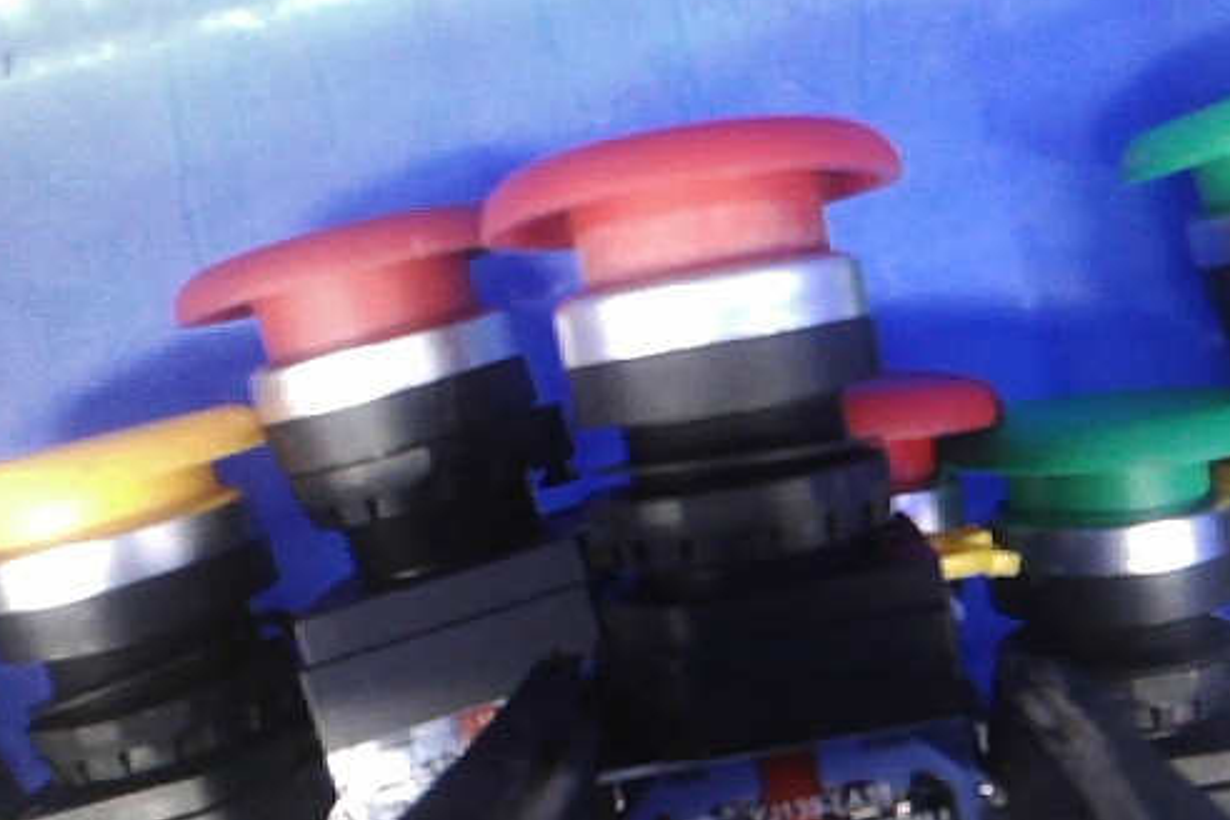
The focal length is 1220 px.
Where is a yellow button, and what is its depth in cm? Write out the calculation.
Location: (136, 476)
Endpoints: (111, 433), (134, 525)
Size in pixels = sqrt((134 - 111)^2 + (525 - 433)^2) = 95 px
True size ≈ 1.0 cm
Distance from the camera = focal length * true size / size in pixels = 1220 * 1.0 / 95 = 12.8 cm
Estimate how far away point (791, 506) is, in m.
0.104
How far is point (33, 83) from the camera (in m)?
0.149
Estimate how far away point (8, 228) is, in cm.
14.9
